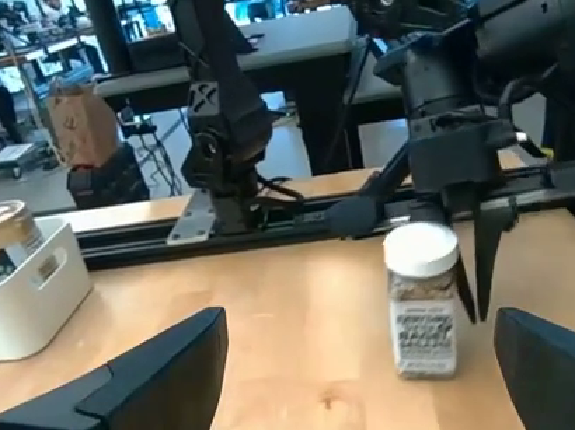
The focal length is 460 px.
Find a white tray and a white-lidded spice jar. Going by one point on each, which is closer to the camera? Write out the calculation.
White tray: pixel (17, 313), depth ≈ 39.9 cm
White-lidded spice jar: pixel (420, 243), depth ≈ 29.2 cm
Compare the depths: 29.2 < 39.9
Closer: white-lidded spice jar
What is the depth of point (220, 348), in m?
0.103
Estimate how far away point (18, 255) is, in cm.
42.4
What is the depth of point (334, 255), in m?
0.476
